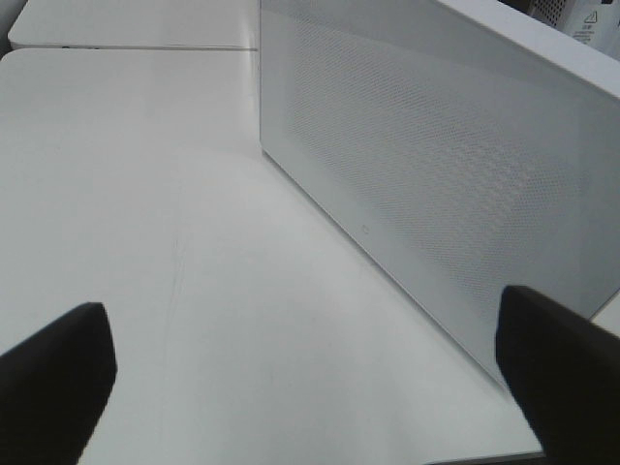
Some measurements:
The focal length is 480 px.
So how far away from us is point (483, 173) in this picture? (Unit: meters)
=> Depth: 0.301 meters.
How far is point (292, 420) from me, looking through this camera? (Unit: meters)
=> Around 0.359 meters.
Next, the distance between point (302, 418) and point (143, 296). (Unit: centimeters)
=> About 17.2 centimeters apart.
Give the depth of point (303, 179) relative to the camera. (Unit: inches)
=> Close to 19.6 inches.
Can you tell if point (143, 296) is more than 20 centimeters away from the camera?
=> Yes
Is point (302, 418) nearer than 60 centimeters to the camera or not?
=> Yes
